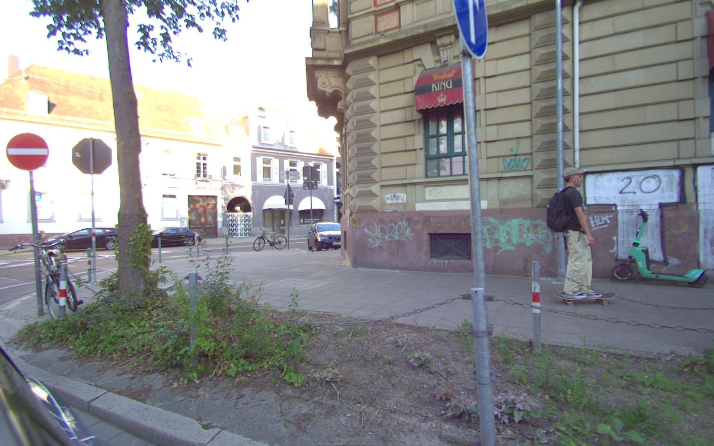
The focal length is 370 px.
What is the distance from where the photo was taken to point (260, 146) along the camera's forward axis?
35.6 meters

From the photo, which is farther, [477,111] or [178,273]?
[178,273]

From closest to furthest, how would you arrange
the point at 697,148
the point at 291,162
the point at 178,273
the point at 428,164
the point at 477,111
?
the point at 477,111, the point at 697,148, the point at 428,164, the point at 178,273, the point at 291,162

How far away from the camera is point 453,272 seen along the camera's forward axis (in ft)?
25.4

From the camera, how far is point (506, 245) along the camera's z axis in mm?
7249

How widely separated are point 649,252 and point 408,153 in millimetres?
4697

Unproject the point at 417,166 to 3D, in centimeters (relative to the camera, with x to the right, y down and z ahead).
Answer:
(146, -119, 824)

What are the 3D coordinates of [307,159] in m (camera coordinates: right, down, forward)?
(-4.59, -6.35, 39.07)

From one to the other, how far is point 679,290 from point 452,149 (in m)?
4.43

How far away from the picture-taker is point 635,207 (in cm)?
639

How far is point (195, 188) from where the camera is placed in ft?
104

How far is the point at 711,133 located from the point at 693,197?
1.01 m

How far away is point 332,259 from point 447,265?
15.1ft

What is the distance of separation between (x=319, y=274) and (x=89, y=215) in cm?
2640

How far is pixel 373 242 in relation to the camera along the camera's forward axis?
339 inches

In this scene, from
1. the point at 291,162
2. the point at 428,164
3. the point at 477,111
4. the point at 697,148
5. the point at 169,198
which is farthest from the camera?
the point at 291,162

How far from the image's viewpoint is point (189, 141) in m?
30.8

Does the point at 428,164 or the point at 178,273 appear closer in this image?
the point at 428,164

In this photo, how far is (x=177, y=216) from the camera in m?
30.8

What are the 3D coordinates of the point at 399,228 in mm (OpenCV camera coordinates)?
(1073, 154, 8333)

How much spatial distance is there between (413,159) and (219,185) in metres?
28.1

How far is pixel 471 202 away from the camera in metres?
7.67
